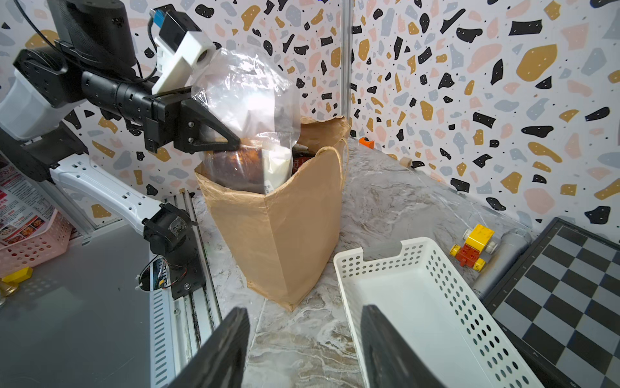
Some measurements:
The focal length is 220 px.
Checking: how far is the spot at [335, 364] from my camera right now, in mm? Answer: Roughly 367 mm
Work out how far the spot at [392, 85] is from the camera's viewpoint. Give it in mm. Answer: Roughly 750 mm
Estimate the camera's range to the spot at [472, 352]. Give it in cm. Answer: Roughly 35.7 cm
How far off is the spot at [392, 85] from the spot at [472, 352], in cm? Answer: Roughly 70.9 cm
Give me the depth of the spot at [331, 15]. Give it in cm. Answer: Roughly 76.9 cm
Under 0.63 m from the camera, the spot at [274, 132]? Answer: Yes
